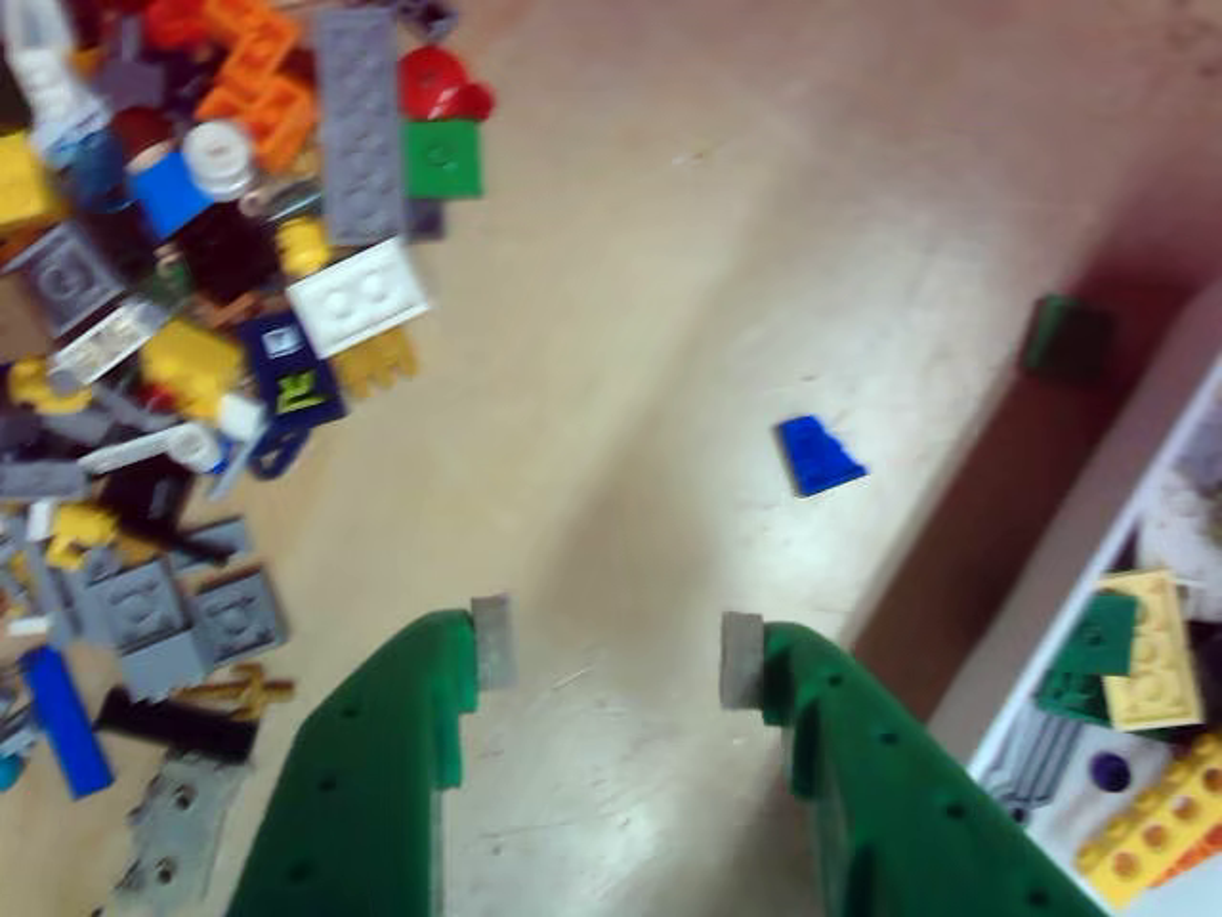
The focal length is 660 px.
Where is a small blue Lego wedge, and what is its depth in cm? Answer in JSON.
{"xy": [821, 455], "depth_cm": 21.5}
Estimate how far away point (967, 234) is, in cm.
21.3
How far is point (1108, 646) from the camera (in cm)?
18.8
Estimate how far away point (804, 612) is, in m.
0.22
